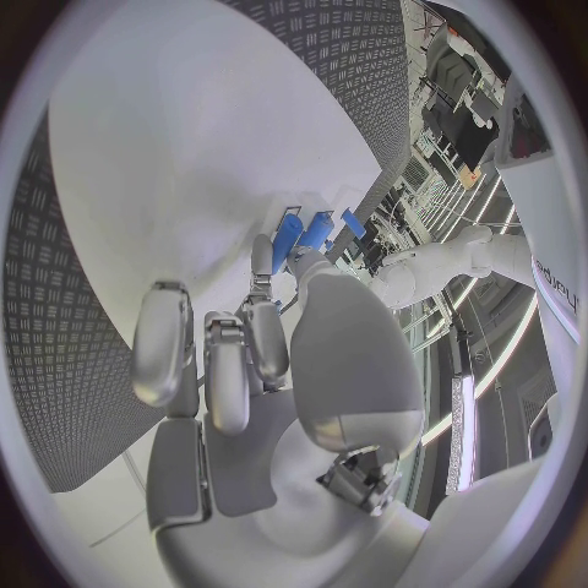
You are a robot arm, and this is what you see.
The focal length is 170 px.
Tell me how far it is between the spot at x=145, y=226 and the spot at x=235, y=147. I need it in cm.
5.5

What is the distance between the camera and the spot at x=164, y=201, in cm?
6.1

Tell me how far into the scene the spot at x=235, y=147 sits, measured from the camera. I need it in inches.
2.7

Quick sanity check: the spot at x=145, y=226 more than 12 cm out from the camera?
No.

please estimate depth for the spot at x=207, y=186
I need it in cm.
7.3

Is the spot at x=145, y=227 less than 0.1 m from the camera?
Yes.

